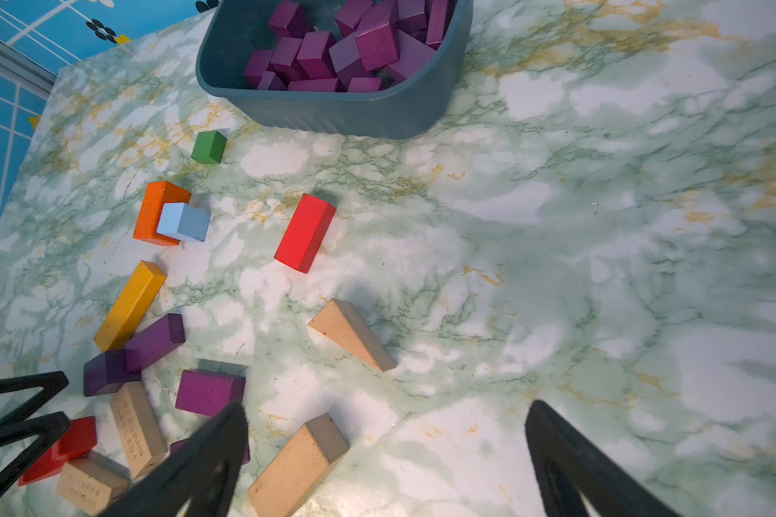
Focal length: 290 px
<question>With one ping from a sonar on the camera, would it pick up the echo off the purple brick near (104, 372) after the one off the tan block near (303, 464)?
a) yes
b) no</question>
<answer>a</answer>
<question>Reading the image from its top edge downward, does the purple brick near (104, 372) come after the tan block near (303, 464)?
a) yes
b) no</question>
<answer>b</answer>
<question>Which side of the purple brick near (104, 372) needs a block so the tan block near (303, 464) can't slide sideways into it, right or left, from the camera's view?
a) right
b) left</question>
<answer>a</answer>
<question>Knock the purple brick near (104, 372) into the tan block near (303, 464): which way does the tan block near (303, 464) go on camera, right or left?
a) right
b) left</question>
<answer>a</answer>
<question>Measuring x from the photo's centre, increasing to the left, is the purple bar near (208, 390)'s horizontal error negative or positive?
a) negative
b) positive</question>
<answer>b</answer>
